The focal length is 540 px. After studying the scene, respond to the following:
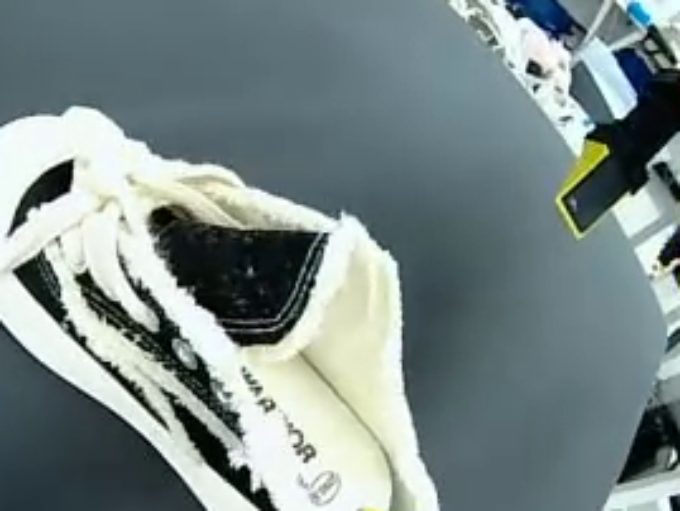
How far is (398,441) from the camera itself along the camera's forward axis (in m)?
0.21

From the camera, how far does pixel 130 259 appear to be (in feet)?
0.50

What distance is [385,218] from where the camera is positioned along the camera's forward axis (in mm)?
357

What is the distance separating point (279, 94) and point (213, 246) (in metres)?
0.24

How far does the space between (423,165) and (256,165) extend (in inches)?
6.04

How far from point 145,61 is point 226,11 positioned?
0.372ft

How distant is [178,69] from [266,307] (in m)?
0.25

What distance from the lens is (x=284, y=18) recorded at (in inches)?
17.17

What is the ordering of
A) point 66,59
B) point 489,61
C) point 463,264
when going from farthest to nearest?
point 489,61 > point 463,264 > point 66,59

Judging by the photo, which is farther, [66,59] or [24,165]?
[66,59]

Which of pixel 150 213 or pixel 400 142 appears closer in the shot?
pixel 150 213

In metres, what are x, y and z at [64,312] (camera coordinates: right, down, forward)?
(-0.099, 0.020, 0.174)

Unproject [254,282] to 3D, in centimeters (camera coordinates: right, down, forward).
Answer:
(-2.4, 0.7, 14.5)

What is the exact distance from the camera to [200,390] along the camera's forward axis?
15.3 cm

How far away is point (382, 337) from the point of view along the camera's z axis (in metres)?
0.19

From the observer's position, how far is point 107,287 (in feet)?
0.51

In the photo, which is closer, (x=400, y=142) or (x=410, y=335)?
(x=410, y=335)

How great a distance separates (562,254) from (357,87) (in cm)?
24.1

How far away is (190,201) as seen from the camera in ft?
0.56

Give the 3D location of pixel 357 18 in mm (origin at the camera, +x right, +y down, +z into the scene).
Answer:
(32, -237, 509)

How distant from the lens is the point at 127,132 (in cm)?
28.2

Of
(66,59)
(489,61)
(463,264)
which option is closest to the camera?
(66,59)

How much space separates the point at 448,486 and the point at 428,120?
0.30 metres
